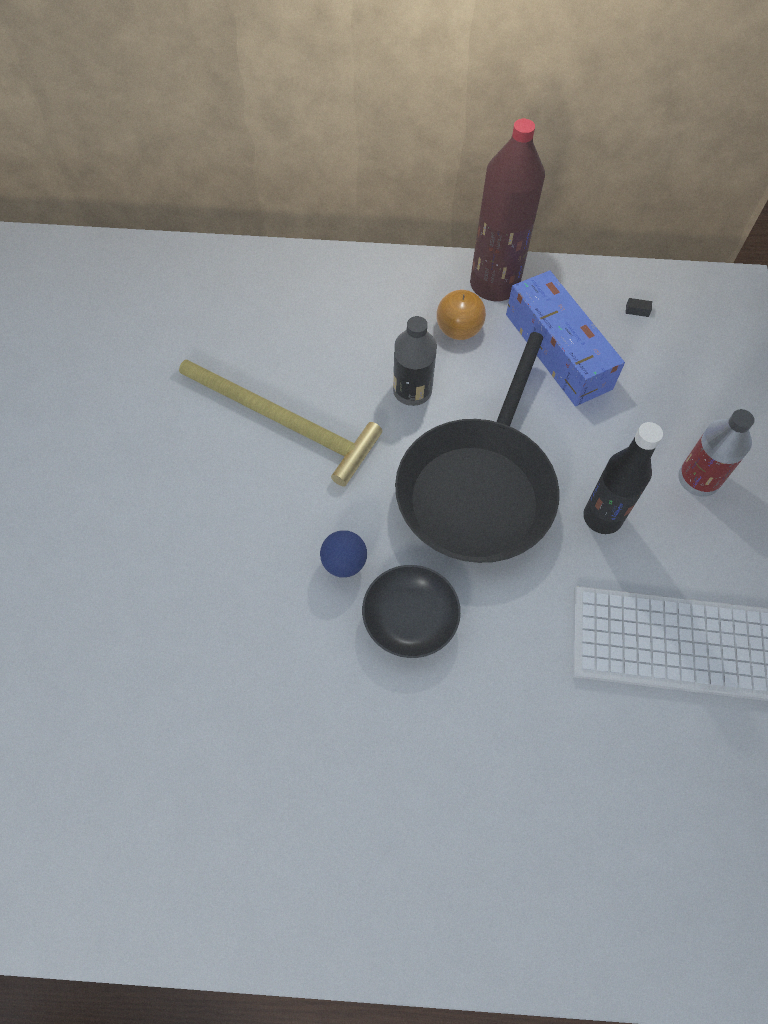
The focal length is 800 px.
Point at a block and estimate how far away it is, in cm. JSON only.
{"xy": [638, 307], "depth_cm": 136.0}
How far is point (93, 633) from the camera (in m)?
1.10
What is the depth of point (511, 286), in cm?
136.1
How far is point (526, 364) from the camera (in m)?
1.24
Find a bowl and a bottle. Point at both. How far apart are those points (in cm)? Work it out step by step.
Bowl: pixel (411, 611), depth ~ 112.1 cm
Bottle: pixel (717, 454), depth ~ 111.8 cm
Difference in the image plane ~ 48.1 cm
Depth difference = 112.1 - 111.8 = 0.3 cm
Straight-line distance = sqrt(difference in the image plane**2 + depth difference**2) = sqrt(48.1**2 + 0.3**2) = 48.1 cm
